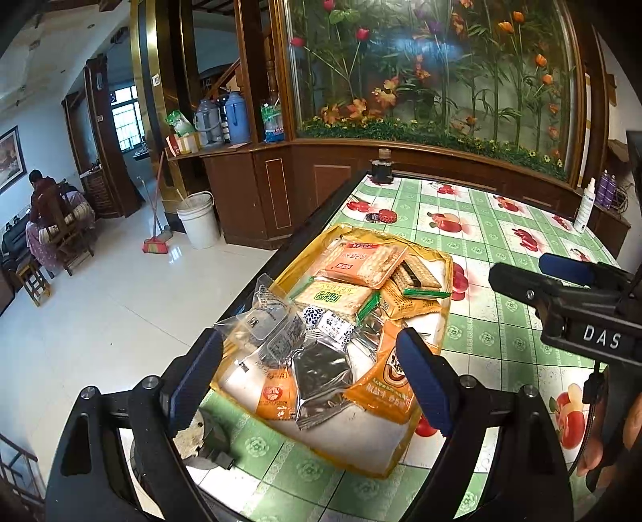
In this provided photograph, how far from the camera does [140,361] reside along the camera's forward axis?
105.3cm

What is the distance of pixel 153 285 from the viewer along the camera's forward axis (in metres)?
1.555

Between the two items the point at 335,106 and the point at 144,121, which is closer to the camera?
the point at 335,106

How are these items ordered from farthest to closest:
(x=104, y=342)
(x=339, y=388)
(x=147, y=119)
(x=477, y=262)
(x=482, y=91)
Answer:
(x=147, y=119) → (x=104, y=342) → (x=482, y=91) → (x=477, y=262) → (x=339, y=388)

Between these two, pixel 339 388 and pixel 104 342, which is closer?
pixel 339 388

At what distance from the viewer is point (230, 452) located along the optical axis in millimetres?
169

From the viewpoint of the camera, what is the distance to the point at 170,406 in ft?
0.198

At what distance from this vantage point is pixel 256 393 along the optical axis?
0.707ft

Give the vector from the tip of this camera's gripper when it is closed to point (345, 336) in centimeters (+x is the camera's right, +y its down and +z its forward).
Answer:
(3.7, 3.8, 10.7)

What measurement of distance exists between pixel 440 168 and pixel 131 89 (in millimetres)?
5794

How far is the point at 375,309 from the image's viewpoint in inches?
10.34

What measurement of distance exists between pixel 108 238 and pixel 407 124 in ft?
10.781

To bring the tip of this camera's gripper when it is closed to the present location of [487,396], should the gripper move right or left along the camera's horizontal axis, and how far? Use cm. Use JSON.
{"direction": "right", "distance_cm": 6.0}

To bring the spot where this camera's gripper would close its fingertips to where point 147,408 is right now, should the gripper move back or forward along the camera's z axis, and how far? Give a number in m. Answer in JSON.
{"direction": "back", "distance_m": 0.076}

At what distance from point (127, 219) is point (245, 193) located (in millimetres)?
2420

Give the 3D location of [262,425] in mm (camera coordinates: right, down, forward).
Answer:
(-43, 151, 193)

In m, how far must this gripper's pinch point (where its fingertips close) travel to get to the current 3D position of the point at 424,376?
0.068

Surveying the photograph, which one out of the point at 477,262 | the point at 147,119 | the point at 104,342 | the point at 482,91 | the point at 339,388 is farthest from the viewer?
the point at 147,119

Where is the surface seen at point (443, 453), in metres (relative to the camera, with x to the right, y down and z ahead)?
(0.036, 0.050, 0.043)

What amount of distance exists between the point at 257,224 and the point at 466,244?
1431 mm

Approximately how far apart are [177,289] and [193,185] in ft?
2.971

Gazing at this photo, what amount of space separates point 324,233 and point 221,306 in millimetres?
1175

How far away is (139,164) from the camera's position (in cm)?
321.4

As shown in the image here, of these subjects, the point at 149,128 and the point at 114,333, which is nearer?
the point at 114,333

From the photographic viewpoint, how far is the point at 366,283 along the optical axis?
0.863 ft

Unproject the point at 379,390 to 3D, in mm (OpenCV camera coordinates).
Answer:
(61, 109, 186)

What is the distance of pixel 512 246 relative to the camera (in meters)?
0.366
